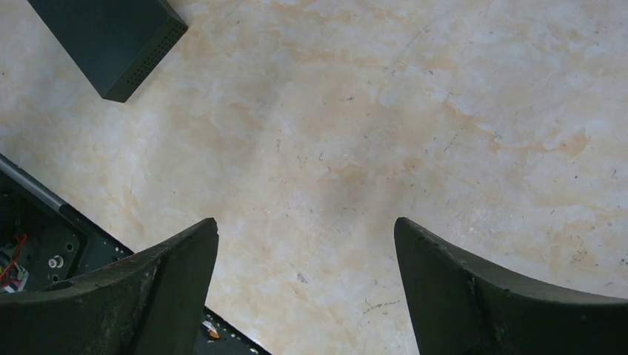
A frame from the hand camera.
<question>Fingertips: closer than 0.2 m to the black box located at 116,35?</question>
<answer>No.</answer>
